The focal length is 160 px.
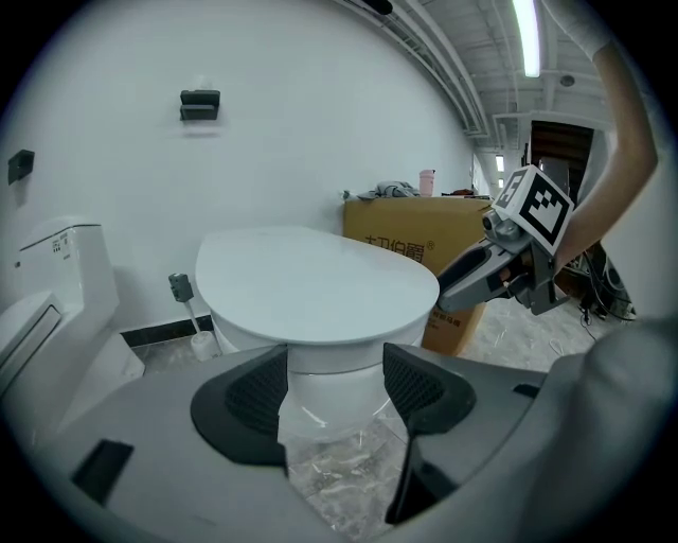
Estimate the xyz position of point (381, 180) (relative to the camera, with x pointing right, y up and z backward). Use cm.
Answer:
(34.8, 68.2, -111.7)

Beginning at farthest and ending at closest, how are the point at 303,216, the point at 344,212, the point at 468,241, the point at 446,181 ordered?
the point at 446,181, the point at 344,212, the point at 303,216, the point at 468,241

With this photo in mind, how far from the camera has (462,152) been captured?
2.083m

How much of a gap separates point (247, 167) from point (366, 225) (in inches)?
26.13

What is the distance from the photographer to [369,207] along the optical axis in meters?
0.801

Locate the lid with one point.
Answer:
(319, 287)

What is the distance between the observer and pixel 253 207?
0.692 m

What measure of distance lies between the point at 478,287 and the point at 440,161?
237.1 cm

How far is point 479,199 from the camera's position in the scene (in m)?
0.404

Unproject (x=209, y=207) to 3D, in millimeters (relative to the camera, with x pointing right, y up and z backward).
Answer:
(-566, 276, -576)

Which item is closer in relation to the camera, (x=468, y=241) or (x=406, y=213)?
(x=468, y=241)

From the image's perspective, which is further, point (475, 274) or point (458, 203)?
point (458, 203)

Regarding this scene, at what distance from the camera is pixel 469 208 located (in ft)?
1.421

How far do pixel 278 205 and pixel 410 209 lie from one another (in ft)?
2.068

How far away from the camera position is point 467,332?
0.519m

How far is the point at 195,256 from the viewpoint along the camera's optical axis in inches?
23.40

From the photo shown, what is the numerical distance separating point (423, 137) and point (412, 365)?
6.924 ft

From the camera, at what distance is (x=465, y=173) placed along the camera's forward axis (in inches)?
91.77
